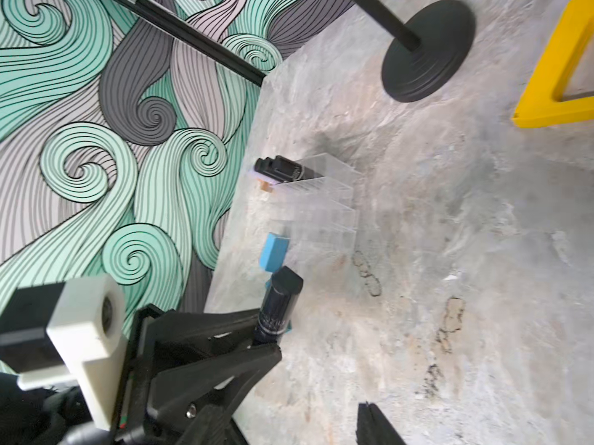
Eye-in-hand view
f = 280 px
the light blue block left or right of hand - Left.
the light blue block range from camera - 43 centimetres.
